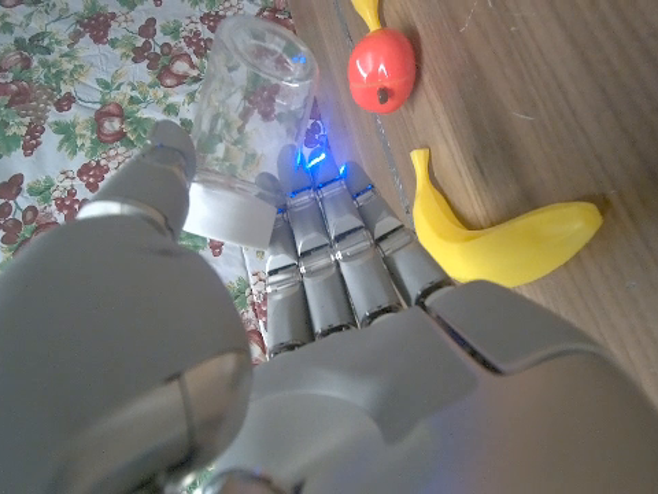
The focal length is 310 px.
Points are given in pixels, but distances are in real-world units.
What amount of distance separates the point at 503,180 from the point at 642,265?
8.2cm

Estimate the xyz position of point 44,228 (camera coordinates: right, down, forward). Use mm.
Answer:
(-521, -31, 557)

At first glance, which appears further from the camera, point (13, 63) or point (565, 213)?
point (13, 63)

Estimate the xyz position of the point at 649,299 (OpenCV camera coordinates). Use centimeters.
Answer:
(13.5, 2.1, 13.1)

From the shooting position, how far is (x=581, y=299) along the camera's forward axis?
161 millimetres

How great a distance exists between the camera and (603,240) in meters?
0.14

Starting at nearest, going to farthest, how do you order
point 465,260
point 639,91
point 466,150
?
point 639,91 → point 465,260 → point 466,150

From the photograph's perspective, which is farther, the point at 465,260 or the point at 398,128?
the point at 398,128

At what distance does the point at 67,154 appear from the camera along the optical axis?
0.60 m

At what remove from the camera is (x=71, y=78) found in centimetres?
65.0

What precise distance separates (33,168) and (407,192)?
0.70 metres

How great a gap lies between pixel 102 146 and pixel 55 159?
8.7cm

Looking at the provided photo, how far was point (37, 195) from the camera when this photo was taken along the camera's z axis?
22.54 inches

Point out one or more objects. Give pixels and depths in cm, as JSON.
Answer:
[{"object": "bottle", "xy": [243, 131], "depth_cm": 12.7}]

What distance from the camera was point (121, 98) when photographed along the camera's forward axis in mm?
644

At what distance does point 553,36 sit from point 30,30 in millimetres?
989

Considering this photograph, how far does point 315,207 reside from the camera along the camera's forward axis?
133 mm

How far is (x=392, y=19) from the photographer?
279mm
